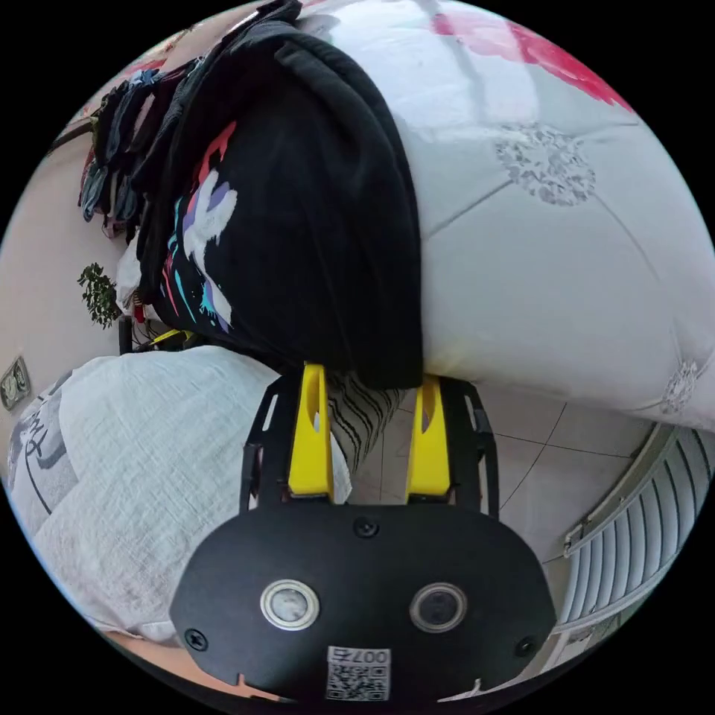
depth to the spot at <399, 291> - 0.06 metres
larger camera distance the spot at <338, 342> or the spot at <409, 289> - The spot at <338, 342>
d(the spot at <399, 291>, the spot at <328, 245>) - 0.03 metres
depth reading for the spot at <357, 258> - 0.06 metres
depth of the spot at <328, 245> - 0.06 metres
estimated 3D distance, the spot at <409, 289> to the spot at <338, 342> - 0.04 metres
